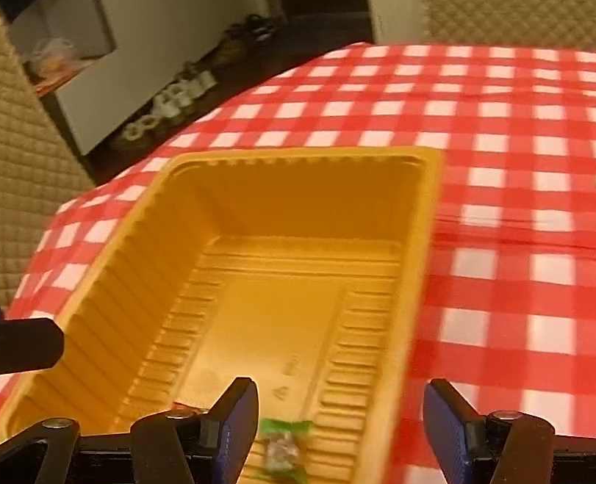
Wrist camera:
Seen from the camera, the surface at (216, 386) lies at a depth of 334 mm.
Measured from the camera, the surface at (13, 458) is 76 mm away.
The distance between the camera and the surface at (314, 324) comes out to 354 mm.
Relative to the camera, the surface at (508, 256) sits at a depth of 360 mm.
